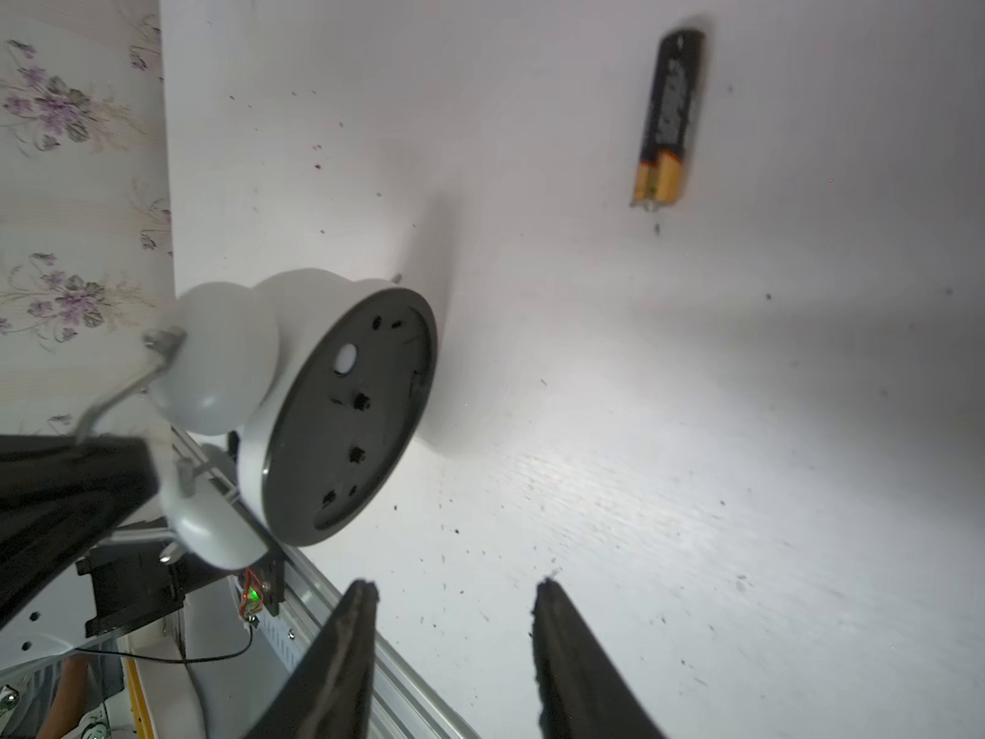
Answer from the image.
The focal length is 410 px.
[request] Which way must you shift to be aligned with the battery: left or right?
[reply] Should be right.
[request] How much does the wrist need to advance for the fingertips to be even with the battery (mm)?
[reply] 99 mm.
